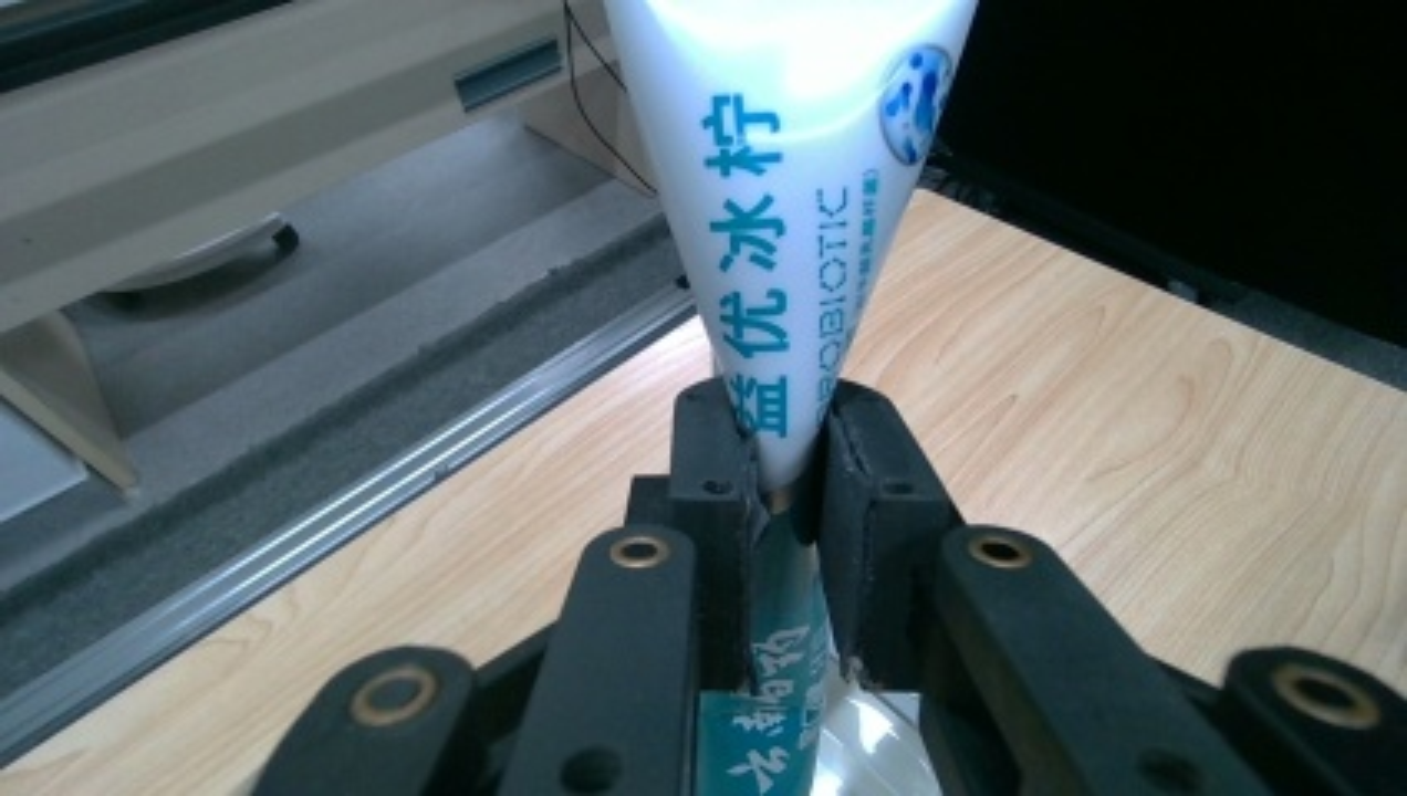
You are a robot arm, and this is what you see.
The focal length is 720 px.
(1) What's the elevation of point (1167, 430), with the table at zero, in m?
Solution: Roughly 0.000 meters
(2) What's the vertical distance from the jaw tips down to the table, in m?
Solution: Roughly 0.215 meters
